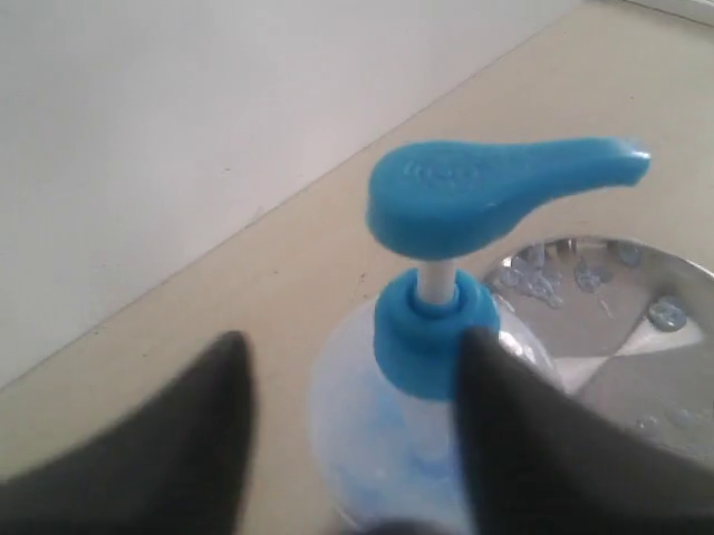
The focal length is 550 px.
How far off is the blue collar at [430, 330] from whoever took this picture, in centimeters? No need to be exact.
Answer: 15 cm
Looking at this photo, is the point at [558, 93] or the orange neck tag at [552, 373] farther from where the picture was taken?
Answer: no orange neck tag in view
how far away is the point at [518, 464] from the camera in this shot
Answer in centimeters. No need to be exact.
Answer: 7 cm
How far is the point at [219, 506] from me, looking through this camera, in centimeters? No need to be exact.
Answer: 10 cm
